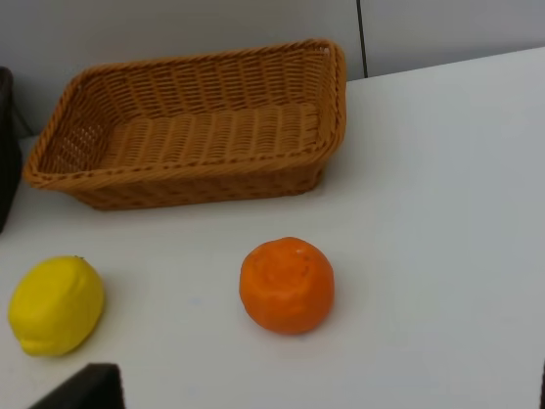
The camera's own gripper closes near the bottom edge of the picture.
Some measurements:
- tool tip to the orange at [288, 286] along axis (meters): 0.273
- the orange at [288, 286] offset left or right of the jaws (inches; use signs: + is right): -0.8
